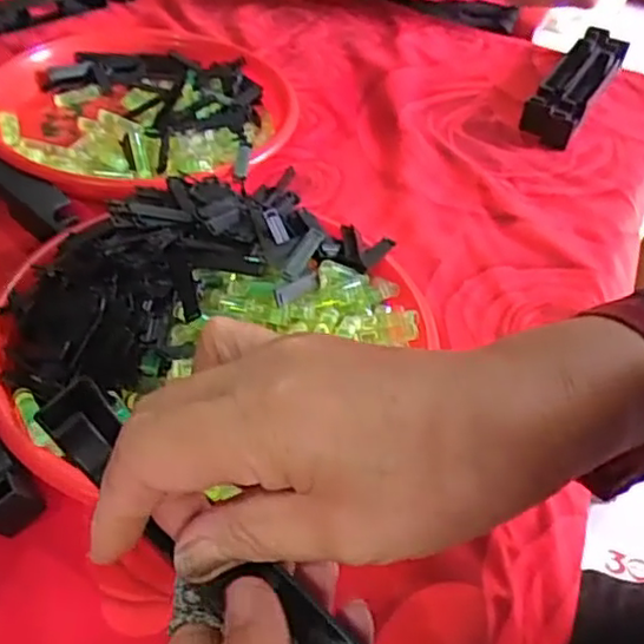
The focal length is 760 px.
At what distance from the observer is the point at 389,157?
2.056 ft

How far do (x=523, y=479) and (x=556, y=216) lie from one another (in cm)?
42.8

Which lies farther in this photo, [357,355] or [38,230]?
[38,230]

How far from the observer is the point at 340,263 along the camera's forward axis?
0.47 m

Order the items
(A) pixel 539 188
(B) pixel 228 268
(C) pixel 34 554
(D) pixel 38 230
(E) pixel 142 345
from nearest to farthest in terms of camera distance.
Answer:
(C) pixel 34 554, (E) pixel 142 345, (B) pixel 228 268, (D) pixel 38 230, (A) pixel 539 188

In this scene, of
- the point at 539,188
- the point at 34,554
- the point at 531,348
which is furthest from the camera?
the point at 539,188

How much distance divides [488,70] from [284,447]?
2.218 ft

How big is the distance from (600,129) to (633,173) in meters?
0.08

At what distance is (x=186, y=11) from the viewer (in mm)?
773

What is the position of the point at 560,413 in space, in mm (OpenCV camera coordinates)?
(69, 27, 221)

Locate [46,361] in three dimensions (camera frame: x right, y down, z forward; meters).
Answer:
(-0.147, 0.021, 0.400)

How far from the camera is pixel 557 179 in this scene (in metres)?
0.65

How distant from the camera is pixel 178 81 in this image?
0.65 meters

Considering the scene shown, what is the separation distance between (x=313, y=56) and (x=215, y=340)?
1.856 ft

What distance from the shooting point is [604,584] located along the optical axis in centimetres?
43.4

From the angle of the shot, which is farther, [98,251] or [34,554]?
[98,251]

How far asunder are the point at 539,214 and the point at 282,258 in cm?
24.4

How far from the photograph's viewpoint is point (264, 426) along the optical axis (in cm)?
19.7

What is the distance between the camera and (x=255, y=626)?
0.22 meters

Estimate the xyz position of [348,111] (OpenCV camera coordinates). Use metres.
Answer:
(0.023, -0.187, 0.675)

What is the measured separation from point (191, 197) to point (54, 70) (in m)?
0.27

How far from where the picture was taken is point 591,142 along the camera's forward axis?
0.69 m

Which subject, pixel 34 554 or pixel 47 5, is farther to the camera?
pixel 47 5
